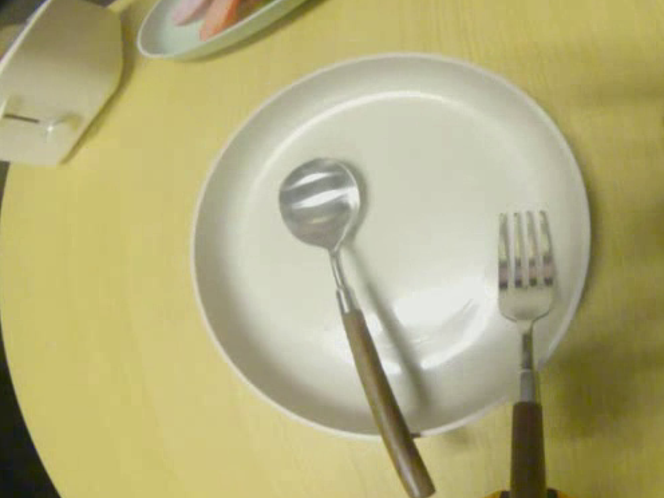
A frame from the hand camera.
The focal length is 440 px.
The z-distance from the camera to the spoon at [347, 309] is 224mm.
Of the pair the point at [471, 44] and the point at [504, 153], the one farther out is the point at [471, 44].
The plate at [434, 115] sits 230mm from the camera.
